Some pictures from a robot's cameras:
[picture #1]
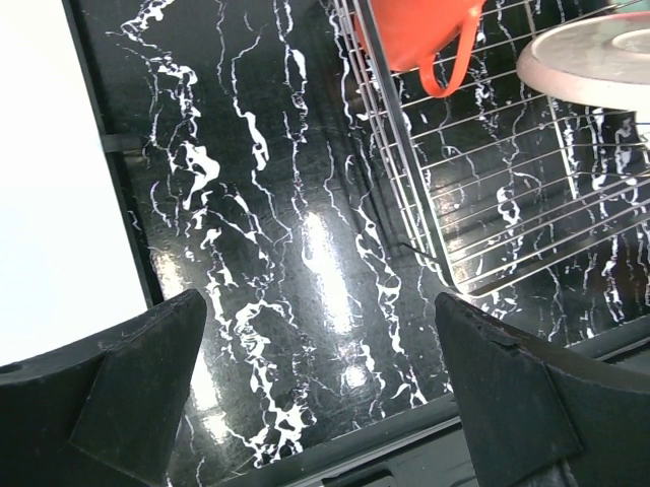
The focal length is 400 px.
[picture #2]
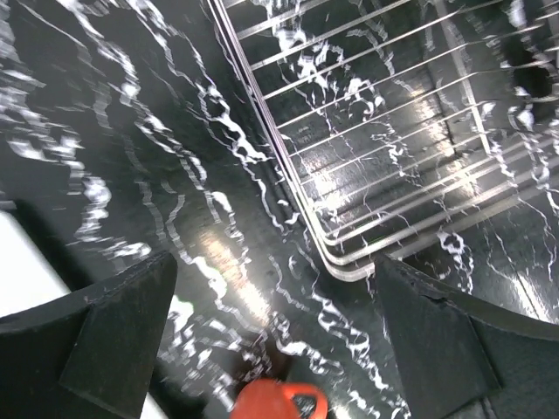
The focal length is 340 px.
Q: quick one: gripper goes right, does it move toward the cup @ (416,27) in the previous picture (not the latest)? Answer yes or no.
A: Yes
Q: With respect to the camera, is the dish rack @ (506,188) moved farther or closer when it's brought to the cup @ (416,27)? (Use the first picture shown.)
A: Closer
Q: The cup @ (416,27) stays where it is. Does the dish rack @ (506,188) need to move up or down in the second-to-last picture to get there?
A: Up
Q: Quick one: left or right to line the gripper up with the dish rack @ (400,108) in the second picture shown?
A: Right
